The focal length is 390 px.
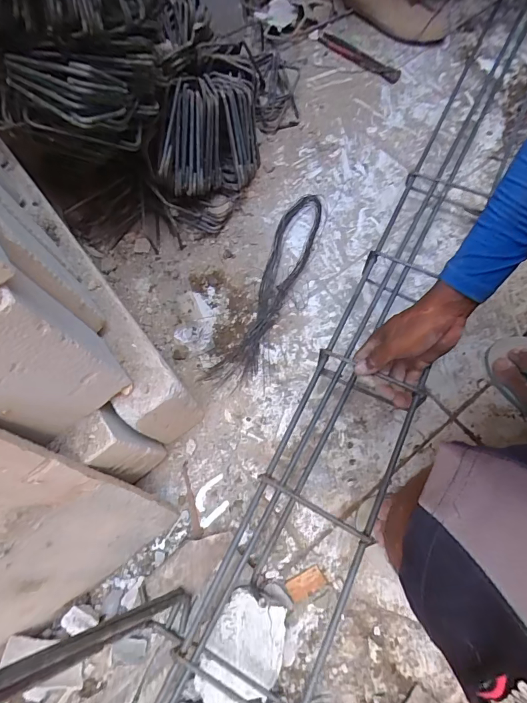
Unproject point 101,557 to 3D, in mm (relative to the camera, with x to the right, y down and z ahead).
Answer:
(-213, 270, 512)

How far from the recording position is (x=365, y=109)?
2.752 ft

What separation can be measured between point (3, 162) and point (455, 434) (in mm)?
753

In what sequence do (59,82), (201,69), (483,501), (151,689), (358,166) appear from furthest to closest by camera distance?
(358,166) > (201,69) > (151,689) > (59,82) > (483,501)

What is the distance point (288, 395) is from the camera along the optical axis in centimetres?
63.5

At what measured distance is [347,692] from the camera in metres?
0.498

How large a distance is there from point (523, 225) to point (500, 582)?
0.361 meters

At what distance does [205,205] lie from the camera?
27.59 inches

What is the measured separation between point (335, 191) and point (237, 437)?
50.7 cm

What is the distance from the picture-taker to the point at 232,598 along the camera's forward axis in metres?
0.503

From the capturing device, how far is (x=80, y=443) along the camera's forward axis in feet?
1.319

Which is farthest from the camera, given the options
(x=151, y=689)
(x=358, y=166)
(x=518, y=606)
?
(x=358, y=166)

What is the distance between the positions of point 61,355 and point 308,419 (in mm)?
398

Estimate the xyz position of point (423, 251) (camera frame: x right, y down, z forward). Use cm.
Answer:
(29.0, -18.1, 71.0)

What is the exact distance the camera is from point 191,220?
709 mm

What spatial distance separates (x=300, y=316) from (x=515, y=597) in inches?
21.39

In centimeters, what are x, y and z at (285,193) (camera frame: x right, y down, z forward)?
(4.4, -31.2, 77.0)

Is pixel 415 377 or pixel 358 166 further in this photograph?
pixel 358 166

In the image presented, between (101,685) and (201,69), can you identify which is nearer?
(101,685)

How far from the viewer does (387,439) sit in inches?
23.83

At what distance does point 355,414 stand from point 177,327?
0.329 m

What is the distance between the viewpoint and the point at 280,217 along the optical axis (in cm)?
74.3

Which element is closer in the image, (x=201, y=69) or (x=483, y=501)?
(x=483, y=501)
